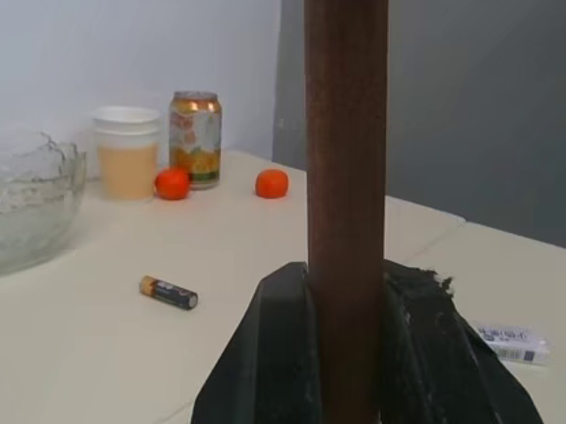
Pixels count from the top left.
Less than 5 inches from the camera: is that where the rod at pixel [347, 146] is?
Yes
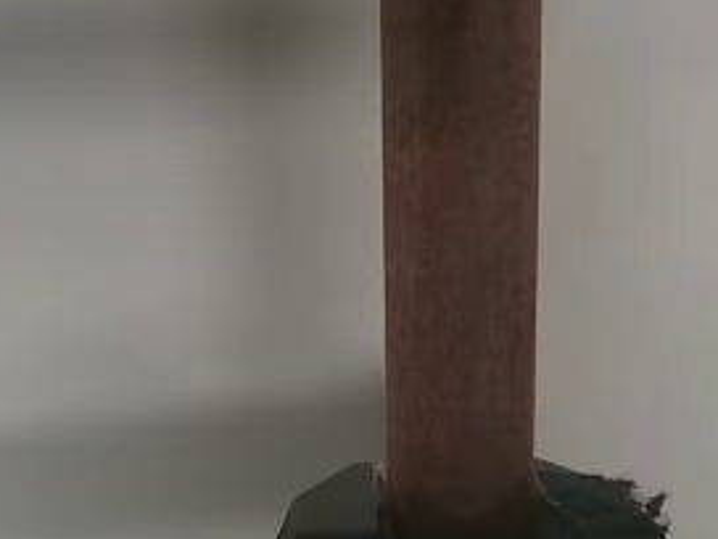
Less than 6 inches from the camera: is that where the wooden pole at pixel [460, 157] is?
Yes
